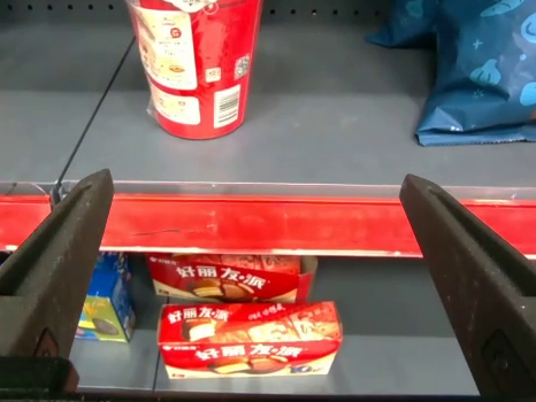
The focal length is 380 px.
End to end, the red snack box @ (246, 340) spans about 9.1 inches.
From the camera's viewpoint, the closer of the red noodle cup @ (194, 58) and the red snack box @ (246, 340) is the red noodle cup.
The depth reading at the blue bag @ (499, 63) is 9.6 inches.
